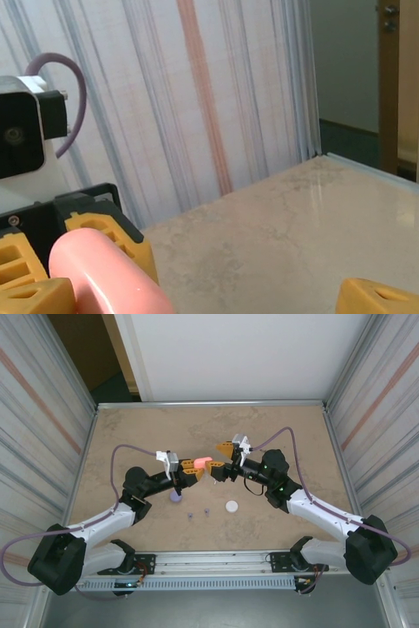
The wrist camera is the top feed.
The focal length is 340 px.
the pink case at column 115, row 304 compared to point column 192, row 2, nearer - the pink case at column 115, row 304
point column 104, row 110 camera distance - 26.3 inches
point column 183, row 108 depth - 28.9 inches
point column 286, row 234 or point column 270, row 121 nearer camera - point column 286, row 234
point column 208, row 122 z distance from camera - 30.1 inches
